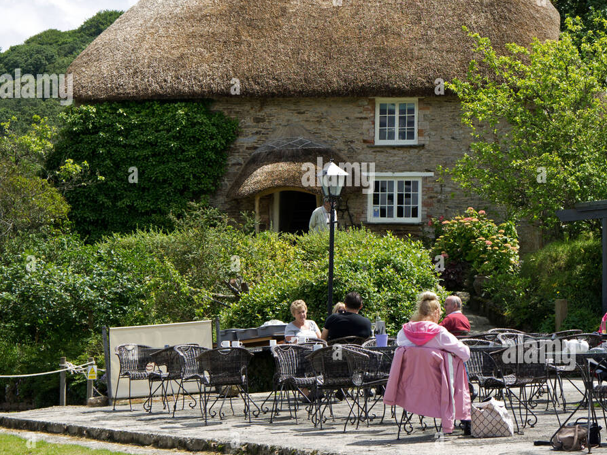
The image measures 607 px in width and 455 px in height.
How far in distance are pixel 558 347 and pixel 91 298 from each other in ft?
30.9

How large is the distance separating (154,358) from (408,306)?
4.63 metres

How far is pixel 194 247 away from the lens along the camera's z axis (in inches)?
666

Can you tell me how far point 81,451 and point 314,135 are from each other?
1468 cm

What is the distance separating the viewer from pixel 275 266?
53.3 feet

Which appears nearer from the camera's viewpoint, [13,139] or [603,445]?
[603,445]

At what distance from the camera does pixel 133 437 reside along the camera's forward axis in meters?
8.69

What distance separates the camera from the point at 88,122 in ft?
74.6

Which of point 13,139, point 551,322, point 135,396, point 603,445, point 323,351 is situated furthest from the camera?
point 13,139

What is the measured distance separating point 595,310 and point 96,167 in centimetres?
1355

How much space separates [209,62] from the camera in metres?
22.5

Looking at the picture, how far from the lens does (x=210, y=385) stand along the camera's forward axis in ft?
31.3

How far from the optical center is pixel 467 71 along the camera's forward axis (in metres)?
20.6

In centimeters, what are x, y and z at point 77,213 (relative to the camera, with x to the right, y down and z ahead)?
(-580, -37, 2256)

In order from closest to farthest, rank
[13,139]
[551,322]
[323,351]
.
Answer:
1. [323,351]
2. [551,322]
3. [13,139]

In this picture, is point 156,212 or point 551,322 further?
point 156,212

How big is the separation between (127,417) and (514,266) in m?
10.3

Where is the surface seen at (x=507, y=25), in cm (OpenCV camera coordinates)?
(521, -517, 2187)

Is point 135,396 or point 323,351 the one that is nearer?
point 323,351

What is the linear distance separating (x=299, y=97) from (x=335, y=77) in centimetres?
108

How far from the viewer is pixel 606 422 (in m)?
7.82

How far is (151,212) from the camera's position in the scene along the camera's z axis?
2236cm

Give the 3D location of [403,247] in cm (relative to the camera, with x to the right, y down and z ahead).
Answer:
(176, 35, 1516)
